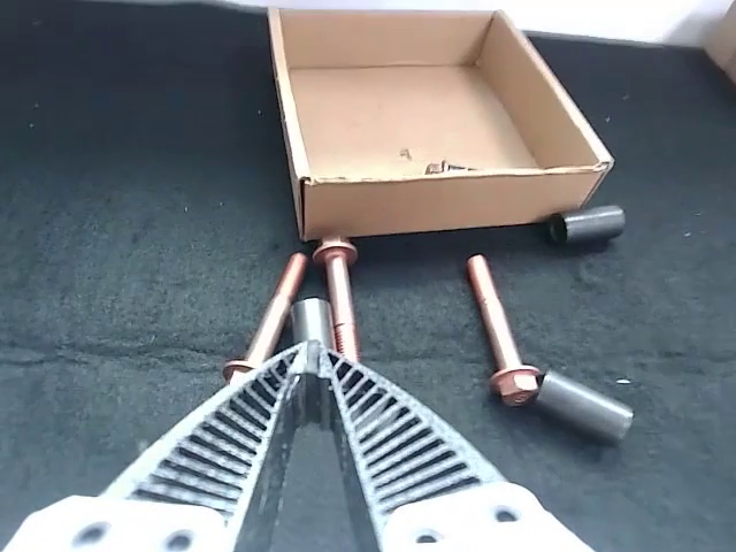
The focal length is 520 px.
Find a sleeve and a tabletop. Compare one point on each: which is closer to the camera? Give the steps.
Sleeve: at (311, 320), depth ≈ 25.1 cm
Tabletop: at (115, 230), depth ≈ 30.4 cm
Comparison: 25.1 < 30.4
Answer: sleeve
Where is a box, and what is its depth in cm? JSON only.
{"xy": [449, 205], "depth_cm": 30.3}
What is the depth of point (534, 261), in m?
0.299
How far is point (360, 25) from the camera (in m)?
0.424
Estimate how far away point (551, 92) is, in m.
0.363
